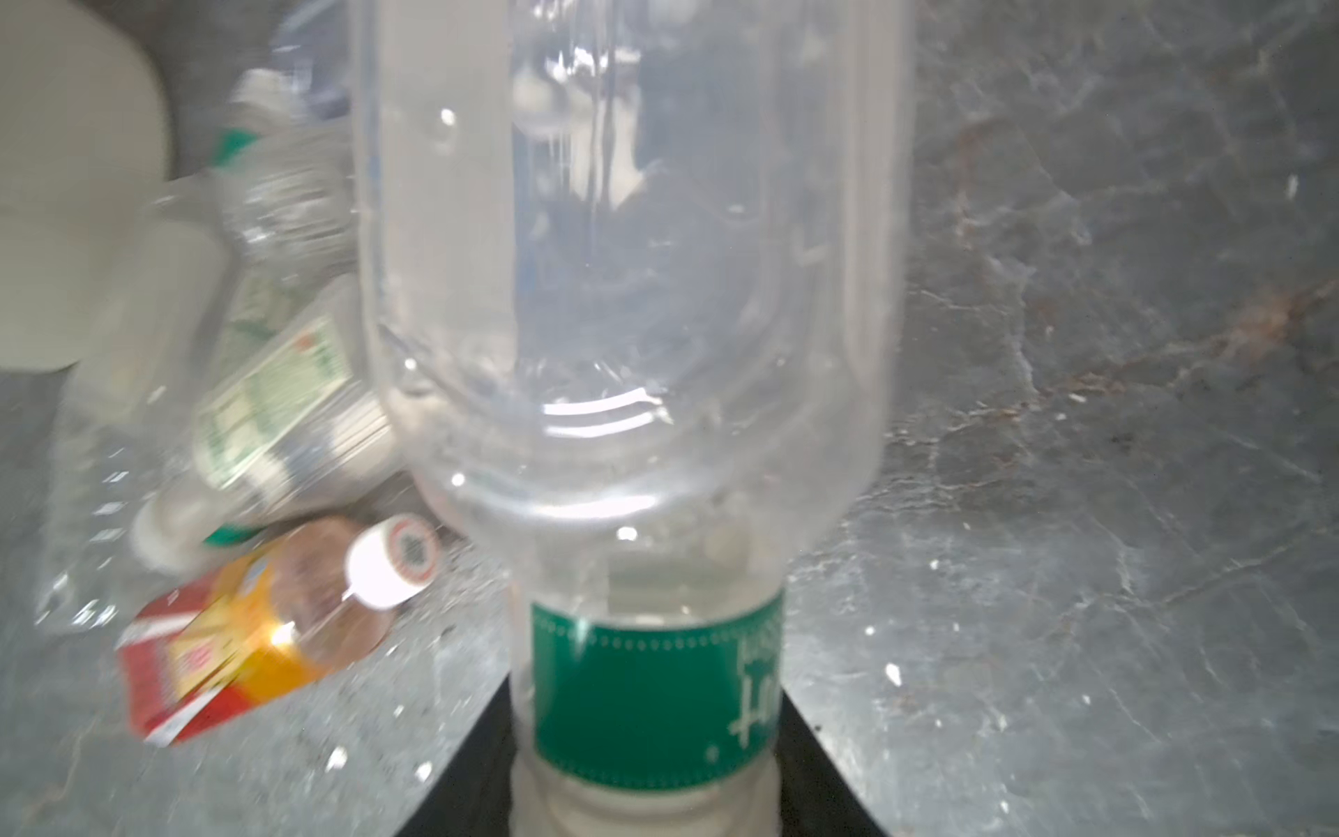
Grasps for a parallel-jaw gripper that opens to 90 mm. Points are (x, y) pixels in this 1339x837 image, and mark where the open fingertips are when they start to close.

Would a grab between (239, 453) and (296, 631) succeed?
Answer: No

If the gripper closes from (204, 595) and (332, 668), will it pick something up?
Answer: No

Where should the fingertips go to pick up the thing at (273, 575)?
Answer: [[264, 529], [266, 733]]

